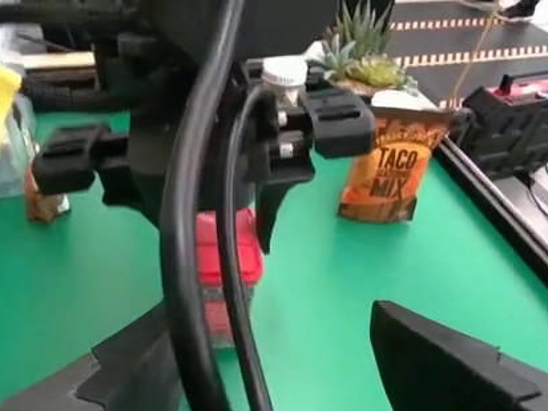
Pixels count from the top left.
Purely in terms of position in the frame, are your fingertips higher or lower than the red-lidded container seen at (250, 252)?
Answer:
Lower
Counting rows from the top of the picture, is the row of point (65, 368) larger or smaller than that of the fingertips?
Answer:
Larger
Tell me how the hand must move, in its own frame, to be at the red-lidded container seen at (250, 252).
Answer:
0.2 inches to the left; 1.9 inches down; 6.4 inches forward
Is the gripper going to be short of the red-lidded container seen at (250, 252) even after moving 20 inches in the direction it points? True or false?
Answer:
False
